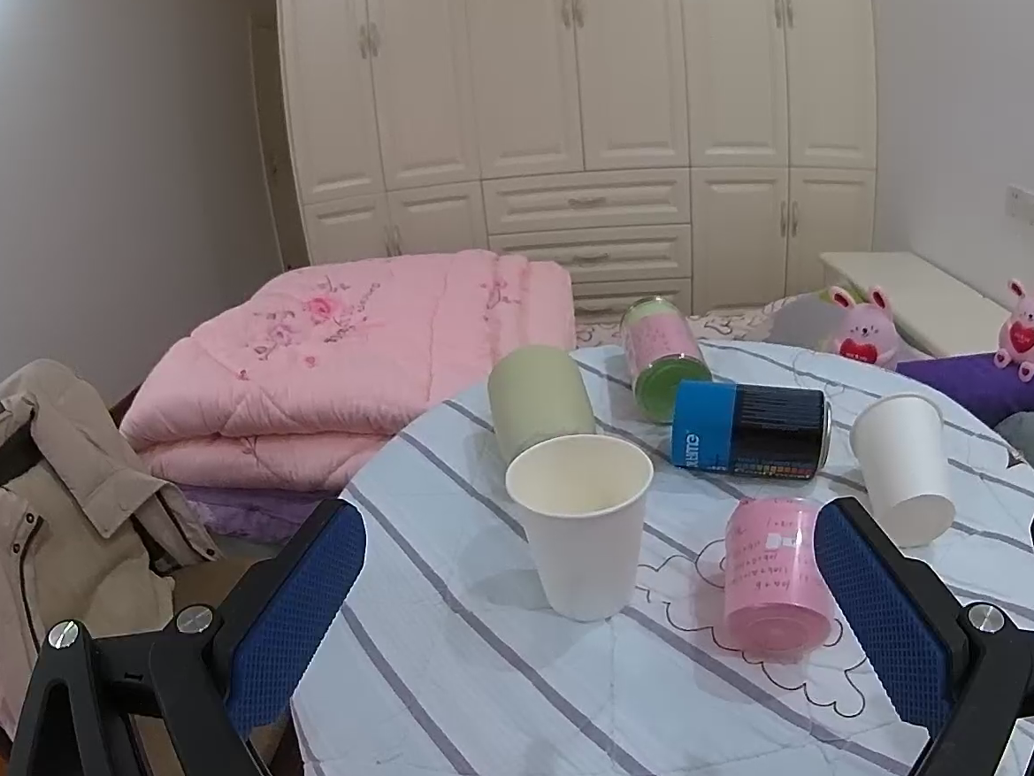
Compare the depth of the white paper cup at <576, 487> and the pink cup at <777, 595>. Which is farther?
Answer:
white paper cup
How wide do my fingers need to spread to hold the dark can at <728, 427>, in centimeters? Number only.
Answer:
6.3
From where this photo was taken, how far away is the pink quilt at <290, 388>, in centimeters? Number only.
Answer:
85.4
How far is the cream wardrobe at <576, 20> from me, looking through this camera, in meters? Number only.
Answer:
1.724
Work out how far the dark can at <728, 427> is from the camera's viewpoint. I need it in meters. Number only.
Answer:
0.360
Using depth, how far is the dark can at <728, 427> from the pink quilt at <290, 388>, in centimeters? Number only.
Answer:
78.8
